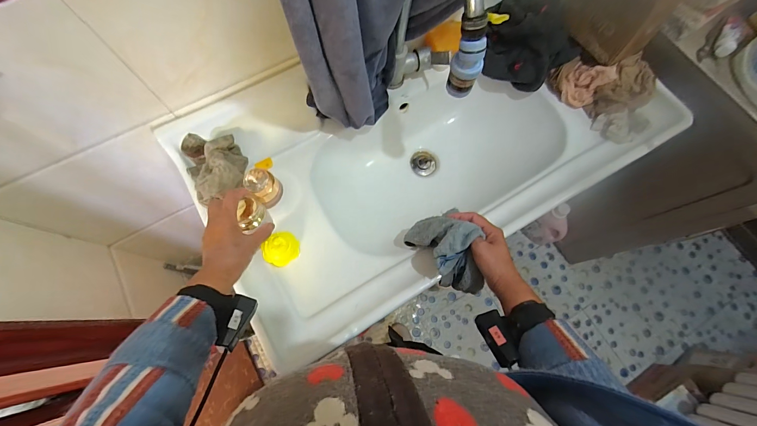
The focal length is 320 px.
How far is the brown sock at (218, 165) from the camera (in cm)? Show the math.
Opposite edges: (203, 138), (203, 206)
Real size ≈ 12.1 cm
Apparent size = 206 − 138 = 68 px
Distance from the camera = focal length × real size ÷ apparent size = 320 × 12.1 ÷ 68 = 56.9 cm
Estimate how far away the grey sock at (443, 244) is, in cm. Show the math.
Opposite edges: (453, 208), (453, 289)
Real size ≈ 13.3 cm
Apparent size = 289 − 208 = 81 px
Distance from the camera = focal length × real size ÷ apparent size = 320 × 13.3 ÷ 81 = 52.5 cm
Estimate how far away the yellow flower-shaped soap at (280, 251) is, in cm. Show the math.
Opposite edges: (260, 249), (300, 249)
Real size ≈ 7.0 cm
Apparent size = 300 − 260 = 40 px
Distance from the camera = focal length × real size ÷ apparent size = 320 × 7.0 ÷ 40 = 56.0 cm
